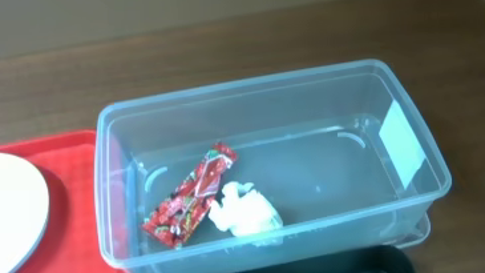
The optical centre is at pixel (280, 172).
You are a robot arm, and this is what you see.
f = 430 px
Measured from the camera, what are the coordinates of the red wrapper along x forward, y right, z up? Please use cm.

(45.5, -11.6, -5.6)

